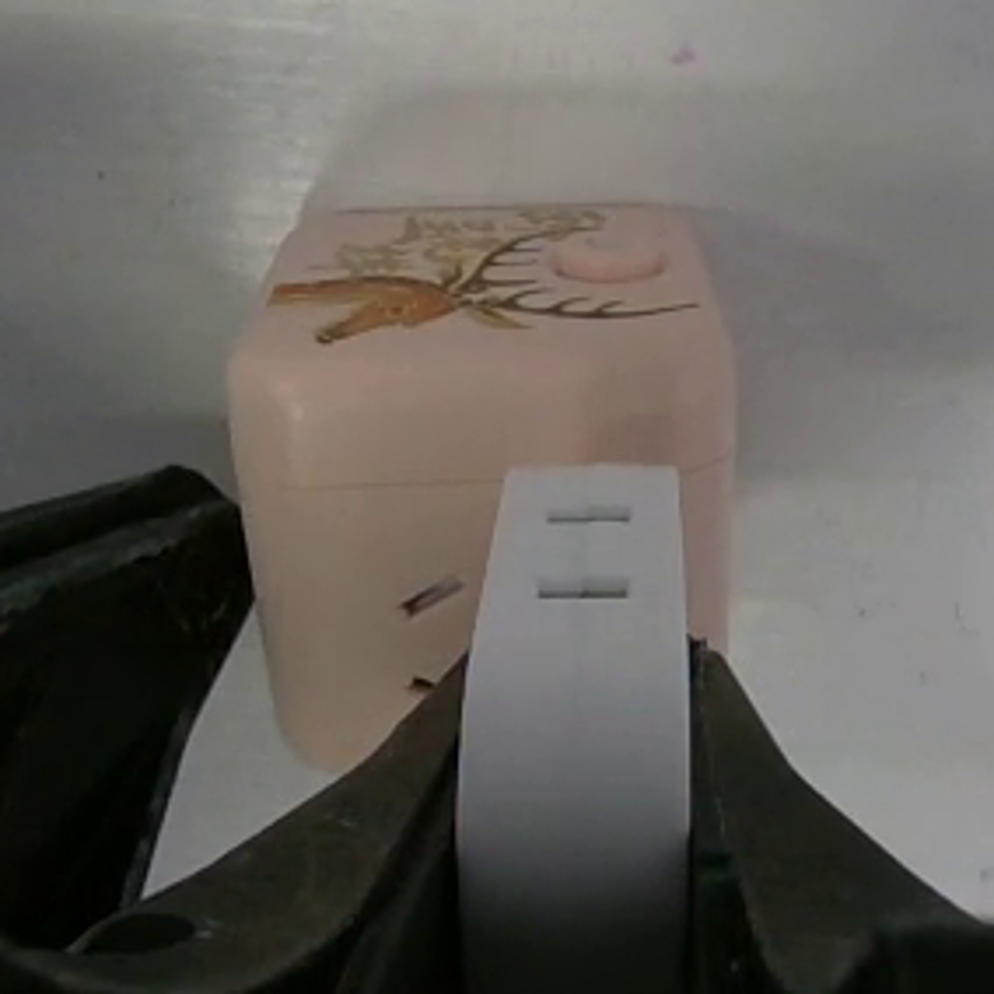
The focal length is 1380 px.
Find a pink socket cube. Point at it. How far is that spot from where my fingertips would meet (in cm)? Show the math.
Where the fingertips would meet: at (594, 682), depth ≈ 14.9 cm
Pink socket cube: at (425, 351), depth ≈ 14.8 cm
Forward = object depth − fingertip depth = 14.8 − 14.9 = -0.1 cm
Right of the fingertips ≈ -1.8 cm
Down from the fingertips ≈ -3.6 cm
Distance = √(forward² + right² + down²) = √((-0.1)² + (-1.8)² + (-3.6)²) = 4.0 cm
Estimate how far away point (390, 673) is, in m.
0.16
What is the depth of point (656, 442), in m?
0.15
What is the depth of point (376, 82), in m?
0.18
